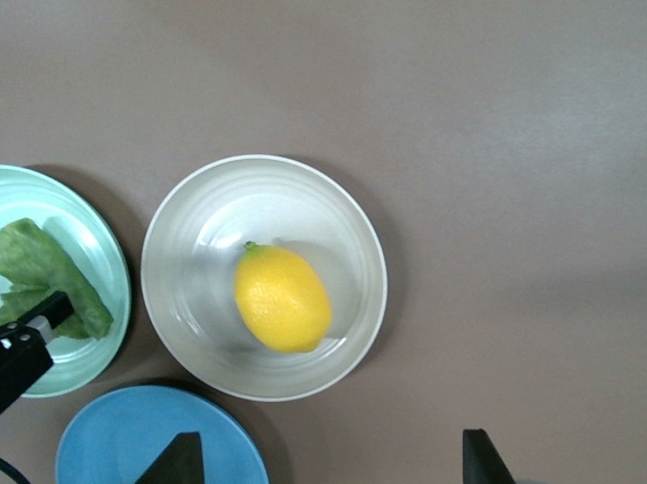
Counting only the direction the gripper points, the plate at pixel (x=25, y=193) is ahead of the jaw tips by 21.4 cm.
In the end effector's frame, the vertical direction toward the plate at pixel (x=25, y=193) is up.
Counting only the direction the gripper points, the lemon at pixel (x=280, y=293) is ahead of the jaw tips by 14.8 cm.
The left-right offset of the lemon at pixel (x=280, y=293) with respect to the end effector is 4.5 cm to the left.
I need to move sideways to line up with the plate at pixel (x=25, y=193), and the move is 26.6 cm to the left.
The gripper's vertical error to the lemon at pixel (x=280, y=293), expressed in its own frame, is 3.0 cm up.
